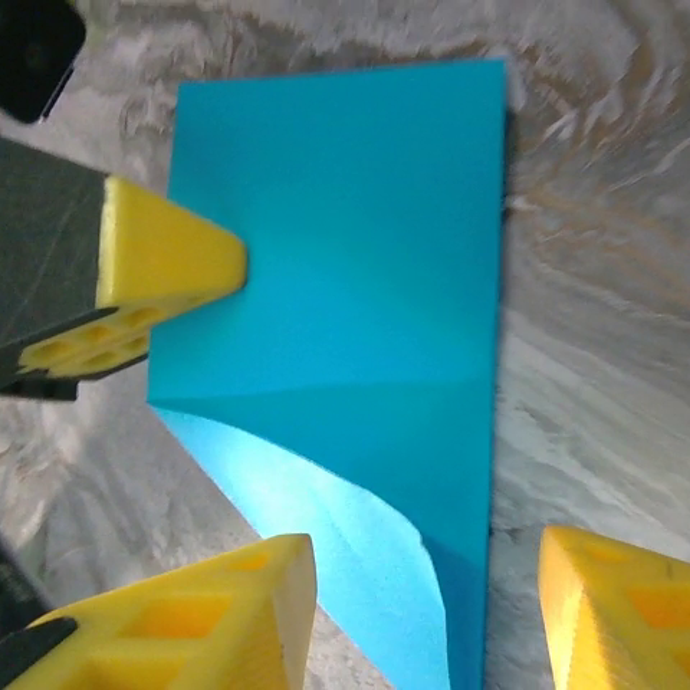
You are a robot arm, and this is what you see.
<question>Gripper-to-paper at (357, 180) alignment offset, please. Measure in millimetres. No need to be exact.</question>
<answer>20 millimeters left / 46 millimeters up.</answer>
